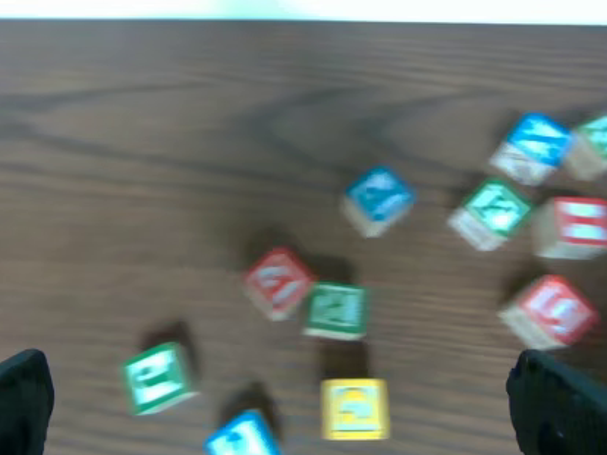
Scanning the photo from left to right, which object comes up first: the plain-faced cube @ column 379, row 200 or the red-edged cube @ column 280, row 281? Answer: The red-edged cube
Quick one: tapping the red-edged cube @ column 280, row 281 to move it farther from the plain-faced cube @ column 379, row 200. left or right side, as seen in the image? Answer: Right
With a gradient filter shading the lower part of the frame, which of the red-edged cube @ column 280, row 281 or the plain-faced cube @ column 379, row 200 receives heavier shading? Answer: The red-edged cube
